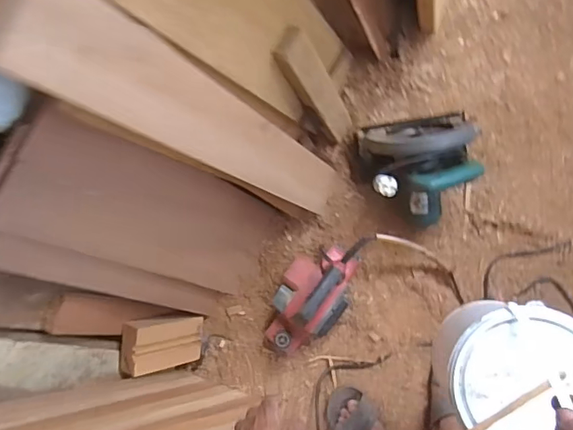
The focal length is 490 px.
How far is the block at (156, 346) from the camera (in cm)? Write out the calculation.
Edge pixels: (120, 353), (202, 343)
Real size ≈ 18.9 cm
Apparent size = √((202 - 120)² + (353 - 343)²) = 83 px
Depth = focal length · real size / apparent size = 490 · 18.9 / 83 = 111.6 cm
